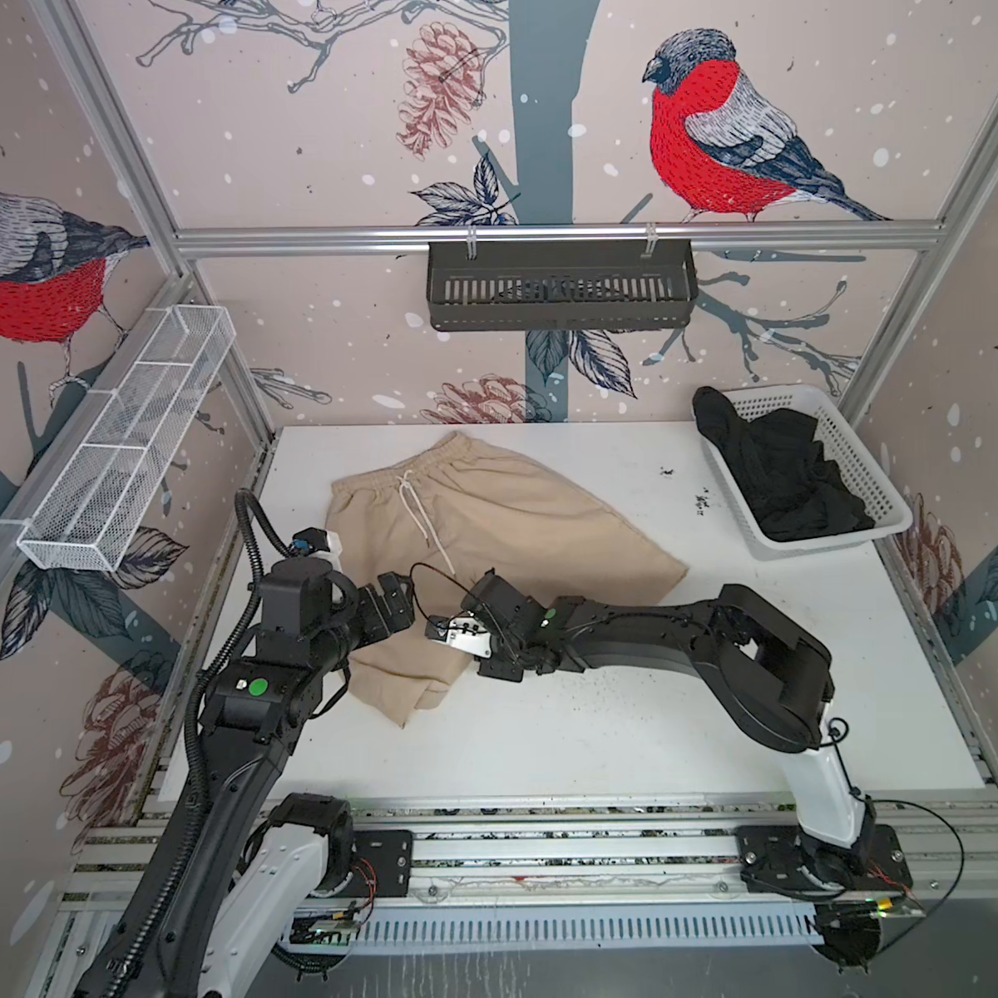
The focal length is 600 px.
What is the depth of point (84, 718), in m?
0.774
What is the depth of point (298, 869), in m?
0.590
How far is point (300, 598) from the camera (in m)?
0.553
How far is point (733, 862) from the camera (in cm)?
75.5
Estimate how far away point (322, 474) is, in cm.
116.4
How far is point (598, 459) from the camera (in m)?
1.200
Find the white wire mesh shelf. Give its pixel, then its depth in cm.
(138, 407), 82.7 cm
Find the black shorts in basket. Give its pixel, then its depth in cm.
(778, 459), 110.0 cm
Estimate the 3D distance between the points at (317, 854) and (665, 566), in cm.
64.5
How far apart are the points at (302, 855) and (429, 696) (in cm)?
25.9
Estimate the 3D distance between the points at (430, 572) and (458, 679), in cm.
26.4
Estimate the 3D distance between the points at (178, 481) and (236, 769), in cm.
65.9
